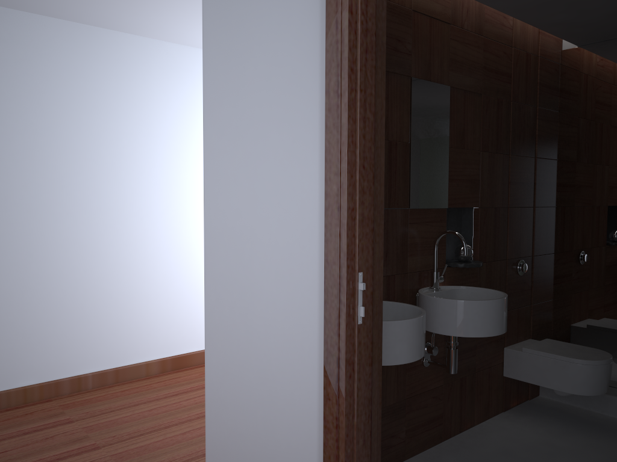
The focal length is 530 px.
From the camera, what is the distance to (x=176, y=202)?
13.3 ft

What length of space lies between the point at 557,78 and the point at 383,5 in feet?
8.47

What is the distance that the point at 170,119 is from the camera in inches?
157

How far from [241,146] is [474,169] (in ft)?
5.39

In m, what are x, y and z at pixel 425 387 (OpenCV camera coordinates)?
(0.61, 0.81, 2.77)

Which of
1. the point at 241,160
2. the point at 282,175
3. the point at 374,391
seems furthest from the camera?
the point at 241,160

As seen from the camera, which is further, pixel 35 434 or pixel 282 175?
pixel 35 434

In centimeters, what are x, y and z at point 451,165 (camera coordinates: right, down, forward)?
(76, -35, 283)

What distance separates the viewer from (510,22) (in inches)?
124

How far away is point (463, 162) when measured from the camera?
114 inches

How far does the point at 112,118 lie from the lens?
3.70 m

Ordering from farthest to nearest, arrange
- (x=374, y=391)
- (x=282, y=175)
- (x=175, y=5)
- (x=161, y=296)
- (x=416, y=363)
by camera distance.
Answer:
1. (x=161, y=296)
2. (x=175, y=5)
3. (x=416, y=363)
4. (x=282, y=175)
5. (x=374, y=391)

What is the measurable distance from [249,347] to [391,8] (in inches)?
65.5

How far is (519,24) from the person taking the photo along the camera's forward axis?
126 inches

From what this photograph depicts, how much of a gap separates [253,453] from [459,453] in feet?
4.64

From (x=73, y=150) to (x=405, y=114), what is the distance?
88.5 inches

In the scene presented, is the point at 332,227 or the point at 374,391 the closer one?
the point at 332,227

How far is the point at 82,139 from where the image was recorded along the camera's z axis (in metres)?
3.58

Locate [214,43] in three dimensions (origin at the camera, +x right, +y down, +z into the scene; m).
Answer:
(-0.34, -0.67, 1.92)

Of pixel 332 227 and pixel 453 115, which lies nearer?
pixel 332 227

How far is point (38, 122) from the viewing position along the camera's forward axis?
3.40 m

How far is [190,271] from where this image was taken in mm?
4150

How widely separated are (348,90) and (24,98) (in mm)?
2771
